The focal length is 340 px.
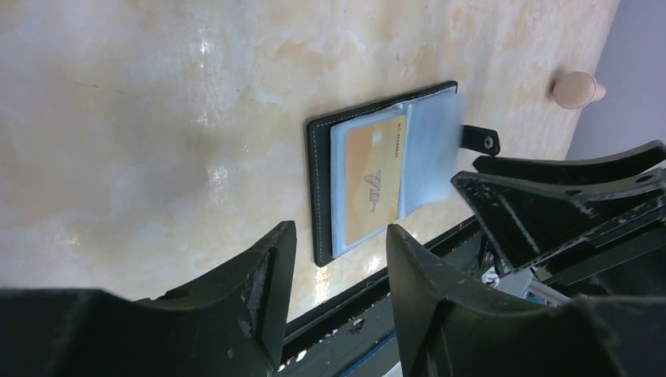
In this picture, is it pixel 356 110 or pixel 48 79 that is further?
pixel 356 110

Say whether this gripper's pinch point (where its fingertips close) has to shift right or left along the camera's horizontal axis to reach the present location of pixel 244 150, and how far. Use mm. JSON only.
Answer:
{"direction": "left", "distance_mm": 47}

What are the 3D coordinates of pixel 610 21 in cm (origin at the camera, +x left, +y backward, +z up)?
(-45.7, -56.4, 28.1)

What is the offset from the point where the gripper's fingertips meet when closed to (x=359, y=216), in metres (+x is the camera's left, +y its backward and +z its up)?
(-0.014, -0.088, 0.000)

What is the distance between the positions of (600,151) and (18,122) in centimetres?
83.6

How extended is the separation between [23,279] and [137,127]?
6.8 centimetres

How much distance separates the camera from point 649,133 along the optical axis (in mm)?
608

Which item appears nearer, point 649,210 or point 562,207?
point 649,210

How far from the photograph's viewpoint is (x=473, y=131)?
0.940 feet

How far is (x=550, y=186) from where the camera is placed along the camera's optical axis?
22.0cm

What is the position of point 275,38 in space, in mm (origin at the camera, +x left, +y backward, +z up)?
(30, -160, 71)

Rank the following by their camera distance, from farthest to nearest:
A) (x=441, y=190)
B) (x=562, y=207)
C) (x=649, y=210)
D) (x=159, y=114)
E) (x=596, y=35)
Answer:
(x=596, y=35) → (x=441, y=190) → (x=562, y=207) → (x=649, y=210) → (x=159, y=114)

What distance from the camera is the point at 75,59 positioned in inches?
4.42

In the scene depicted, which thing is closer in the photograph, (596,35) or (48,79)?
(48,79)

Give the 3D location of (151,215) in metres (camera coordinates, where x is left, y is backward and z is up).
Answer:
(0.082, -0.148, -0.012)

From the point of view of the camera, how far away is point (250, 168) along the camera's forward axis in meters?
0.174

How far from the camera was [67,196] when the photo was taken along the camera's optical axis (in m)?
0.124

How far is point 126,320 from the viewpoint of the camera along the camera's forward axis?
0.038m

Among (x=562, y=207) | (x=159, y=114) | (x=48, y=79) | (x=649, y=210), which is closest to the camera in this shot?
(x=48, y=79)

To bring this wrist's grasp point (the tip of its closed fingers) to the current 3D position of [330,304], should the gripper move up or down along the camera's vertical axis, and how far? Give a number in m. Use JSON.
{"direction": "down", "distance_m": 0.073}

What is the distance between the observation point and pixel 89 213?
13.1 cm

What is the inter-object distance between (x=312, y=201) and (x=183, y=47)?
10.9cm

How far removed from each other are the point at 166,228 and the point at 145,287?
3.0cm

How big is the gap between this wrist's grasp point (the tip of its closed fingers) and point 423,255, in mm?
52

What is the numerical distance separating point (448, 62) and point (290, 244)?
0.692 ft

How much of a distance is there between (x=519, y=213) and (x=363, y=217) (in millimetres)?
108

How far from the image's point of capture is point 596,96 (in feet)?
1.790
